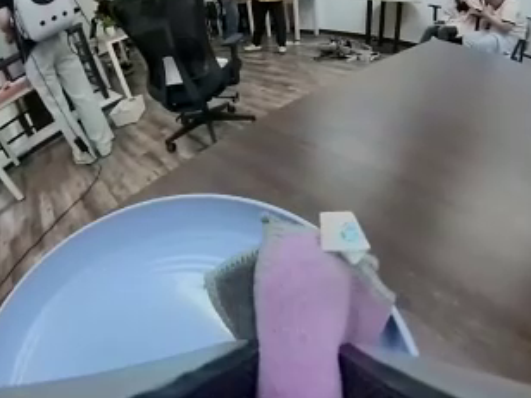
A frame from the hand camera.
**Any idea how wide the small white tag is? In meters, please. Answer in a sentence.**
I'd put it at 0.020 meters.

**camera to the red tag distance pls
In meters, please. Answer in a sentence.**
I can't tell, because I don't see any red tag.

